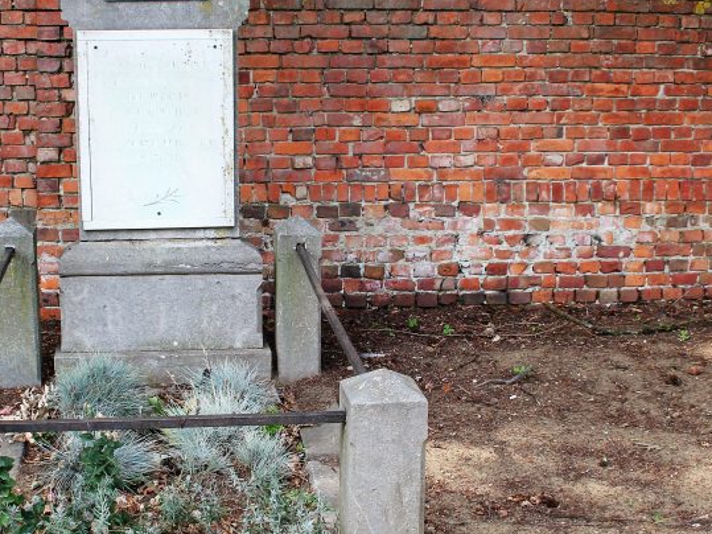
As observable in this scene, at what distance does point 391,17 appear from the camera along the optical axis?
631 centimetres

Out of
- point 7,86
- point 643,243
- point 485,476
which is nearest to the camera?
point 485,476

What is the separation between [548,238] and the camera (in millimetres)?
6830

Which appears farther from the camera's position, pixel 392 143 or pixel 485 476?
pixel 392 143

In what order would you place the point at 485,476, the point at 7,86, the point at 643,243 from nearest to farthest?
the point at 485,476 → the point at 7,86 → the point at 643,243

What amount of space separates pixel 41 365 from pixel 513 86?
11.3 feet

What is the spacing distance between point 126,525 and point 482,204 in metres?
3.96

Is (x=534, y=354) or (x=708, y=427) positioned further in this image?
(x=534, y=354)

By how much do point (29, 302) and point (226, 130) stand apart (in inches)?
52.9

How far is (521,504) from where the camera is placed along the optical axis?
4148 mm

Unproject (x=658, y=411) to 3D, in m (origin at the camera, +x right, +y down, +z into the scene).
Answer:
(1.50, 0.72, 5.24)

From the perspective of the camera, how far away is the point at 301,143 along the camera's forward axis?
249 inches

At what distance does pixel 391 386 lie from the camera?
3078 mm

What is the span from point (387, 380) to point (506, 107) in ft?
12.6

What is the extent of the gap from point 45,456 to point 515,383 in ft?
8.47

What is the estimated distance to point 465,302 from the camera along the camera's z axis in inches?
268

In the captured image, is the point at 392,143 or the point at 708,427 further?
the point at 392,143

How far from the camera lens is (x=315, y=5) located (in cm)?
620

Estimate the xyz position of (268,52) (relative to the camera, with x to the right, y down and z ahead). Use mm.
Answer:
(-541, -1333, 6193)

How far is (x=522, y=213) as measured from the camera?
675 cm

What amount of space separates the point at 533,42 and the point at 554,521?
3494 mm

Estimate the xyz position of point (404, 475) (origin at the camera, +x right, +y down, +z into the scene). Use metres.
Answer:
(0.15, 0.63, 3.11)

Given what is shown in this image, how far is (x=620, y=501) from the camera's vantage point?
4223 millimetres
